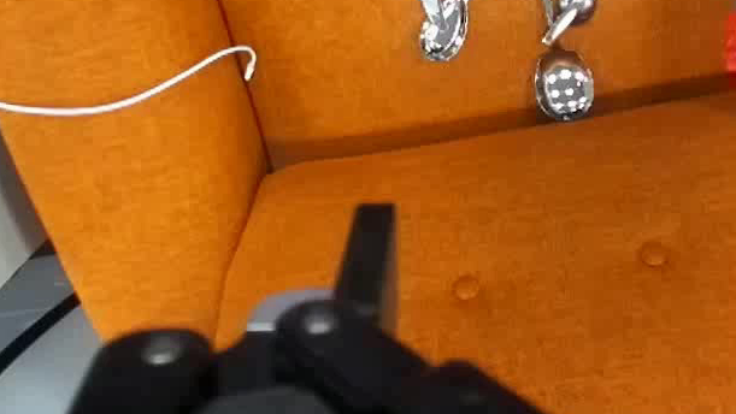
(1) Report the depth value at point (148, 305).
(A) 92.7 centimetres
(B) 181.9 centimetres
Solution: (A) 92.7 centimetres
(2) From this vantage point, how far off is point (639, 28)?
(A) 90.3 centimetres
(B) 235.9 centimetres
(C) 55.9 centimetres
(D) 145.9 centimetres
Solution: (A) 90.3 centimetres
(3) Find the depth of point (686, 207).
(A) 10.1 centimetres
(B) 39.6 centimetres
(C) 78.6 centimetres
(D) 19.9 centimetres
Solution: (C) 78.6 centimetres
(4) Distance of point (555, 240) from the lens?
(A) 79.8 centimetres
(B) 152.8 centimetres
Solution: (A) 79.8 centimetres
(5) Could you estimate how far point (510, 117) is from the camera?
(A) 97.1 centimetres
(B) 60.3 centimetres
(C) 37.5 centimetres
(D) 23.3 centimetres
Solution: (A) 97.1 centimetres
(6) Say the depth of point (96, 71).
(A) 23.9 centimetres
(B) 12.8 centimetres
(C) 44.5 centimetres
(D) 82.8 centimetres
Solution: (D) 82.8 centimetres
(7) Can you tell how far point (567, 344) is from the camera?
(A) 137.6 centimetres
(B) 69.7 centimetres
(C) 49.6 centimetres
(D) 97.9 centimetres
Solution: (B) 69.7 centimetres
